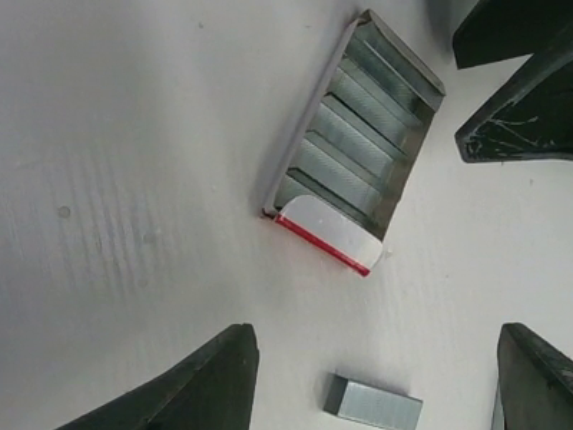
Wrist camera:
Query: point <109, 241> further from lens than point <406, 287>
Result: No
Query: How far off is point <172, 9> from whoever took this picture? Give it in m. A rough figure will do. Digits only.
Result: 0.17
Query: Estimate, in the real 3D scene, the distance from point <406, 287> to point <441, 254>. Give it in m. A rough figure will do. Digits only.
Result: 0.02
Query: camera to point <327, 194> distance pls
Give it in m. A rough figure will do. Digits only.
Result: 0.19
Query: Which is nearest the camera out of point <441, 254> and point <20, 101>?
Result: point <20, 101>
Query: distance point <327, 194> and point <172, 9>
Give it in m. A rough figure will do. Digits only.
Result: 0.06
